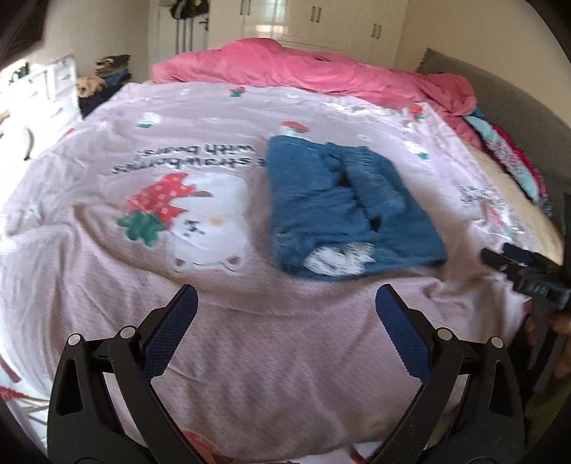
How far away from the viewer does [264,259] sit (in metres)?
0.18

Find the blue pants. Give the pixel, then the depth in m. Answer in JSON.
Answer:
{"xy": [343, 211], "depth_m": 0.175}

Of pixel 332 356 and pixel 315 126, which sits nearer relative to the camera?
pixel 332 356

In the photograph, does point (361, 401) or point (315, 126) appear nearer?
point (361, 401)

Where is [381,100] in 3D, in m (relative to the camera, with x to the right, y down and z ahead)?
(0.385, -0.504, 0.709)

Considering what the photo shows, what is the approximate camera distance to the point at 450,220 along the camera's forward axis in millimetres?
274

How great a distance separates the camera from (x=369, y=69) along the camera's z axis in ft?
2.37

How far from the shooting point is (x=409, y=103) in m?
0.72

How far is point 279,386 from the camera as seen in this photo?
0.401ft

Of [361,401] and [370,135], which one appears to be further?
[370,135]

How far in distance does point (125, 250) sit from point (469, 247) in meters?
0.41

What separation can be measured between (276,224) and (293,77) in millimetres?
731

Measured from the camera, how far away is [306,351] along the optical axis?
0.14 metres

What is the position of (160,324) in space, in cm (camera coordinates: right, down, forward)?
(-4.9, 3.8, 7.0)

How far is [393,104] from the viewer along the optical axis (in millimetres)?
702

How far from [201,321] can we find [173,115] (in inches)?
16.60

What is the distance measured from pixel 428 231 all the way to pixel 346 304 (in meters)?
0.14

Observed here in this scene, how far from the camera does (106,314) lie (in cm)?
12.1

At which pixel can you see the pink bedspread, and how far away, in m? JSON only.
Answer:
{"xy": [250, 339], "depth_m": 0.140}
